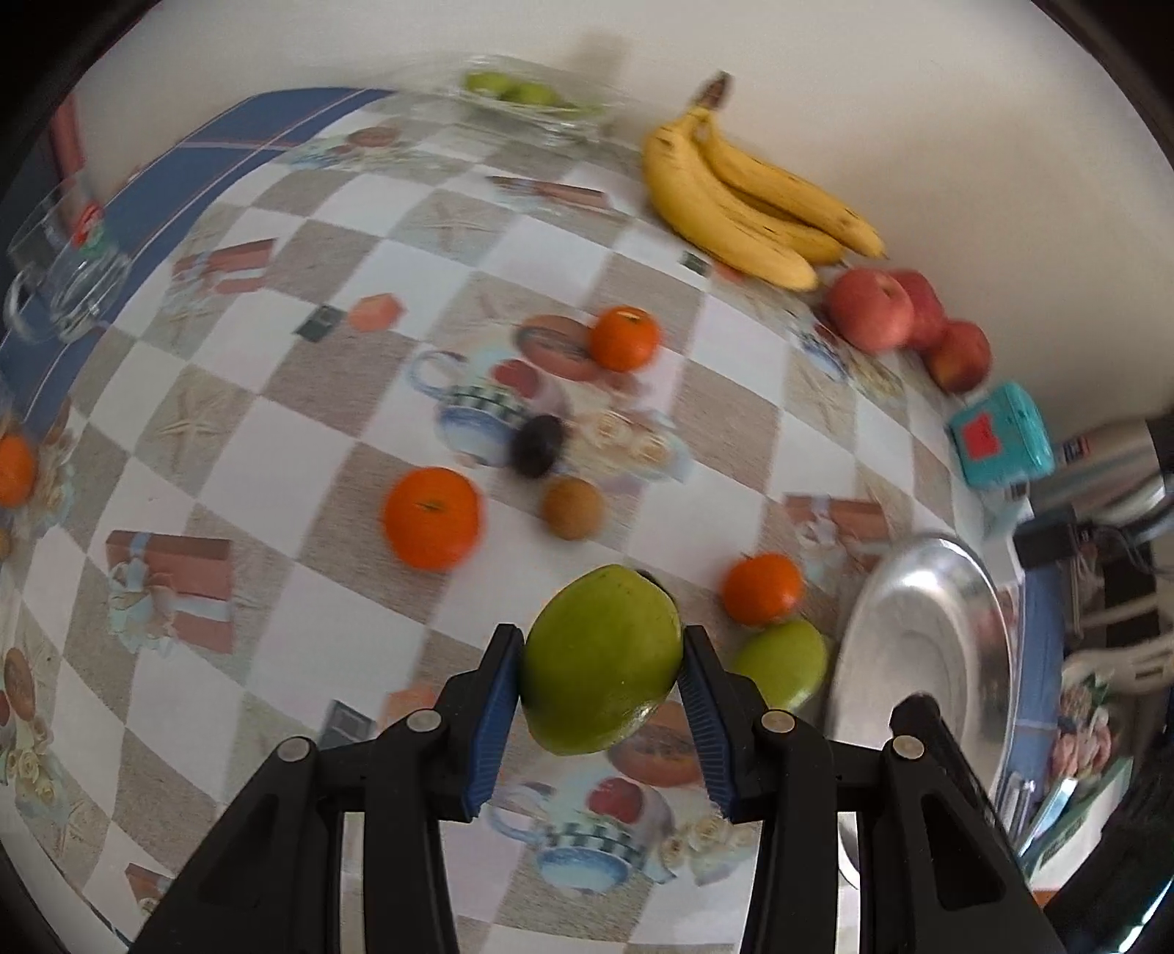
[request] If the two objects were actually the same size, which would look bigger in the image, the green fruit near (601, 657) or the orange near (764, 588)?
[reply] the green fruit
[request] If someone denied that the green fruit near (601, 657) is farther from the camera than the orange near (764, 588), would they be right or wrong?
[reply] right
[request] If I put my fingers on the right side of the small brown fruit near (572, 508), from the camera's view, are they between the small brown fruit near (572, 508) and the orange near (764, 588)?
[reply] yes
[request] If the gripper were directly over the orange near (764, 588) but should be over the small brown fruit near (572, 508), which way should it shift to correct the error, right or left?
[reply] left
